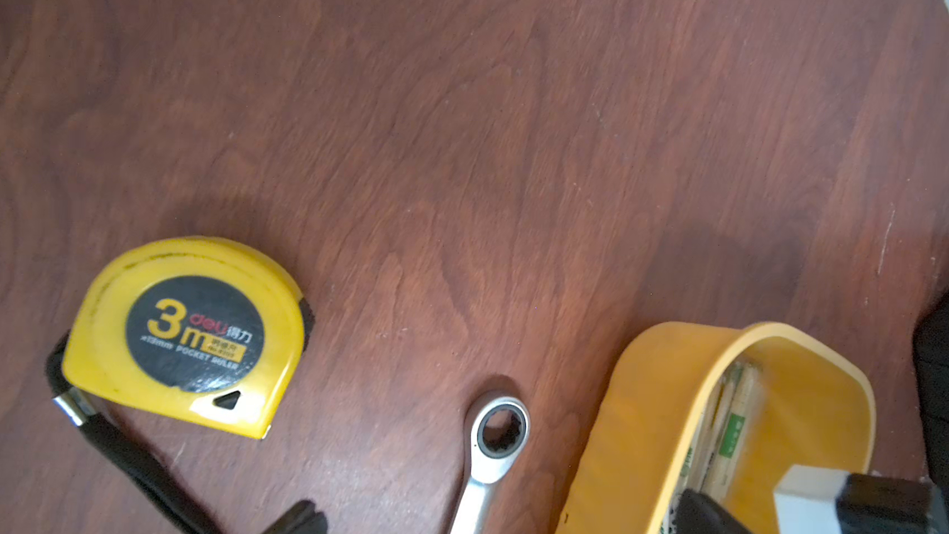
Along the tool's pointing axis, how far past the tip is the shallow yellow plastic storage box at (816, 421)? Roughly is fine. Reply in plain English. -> About 12 centimeters, forward only.
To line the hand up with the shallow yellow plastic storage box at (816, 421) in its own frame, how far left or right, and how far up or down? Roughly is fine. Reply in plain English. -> Move 20 centimeters right and 9 centimeters down.
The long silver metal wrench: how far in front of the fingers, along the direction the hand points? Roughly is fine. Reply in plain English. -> About 7 centimeters.
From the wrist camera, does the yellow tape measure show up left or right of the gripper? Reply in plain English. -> Left, I think.
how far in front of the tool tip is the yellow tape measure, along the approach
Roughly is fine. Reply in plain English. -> 3 centimeters from the fingertips.
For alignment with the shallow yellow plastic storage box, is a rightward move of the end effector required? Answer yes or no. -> yes
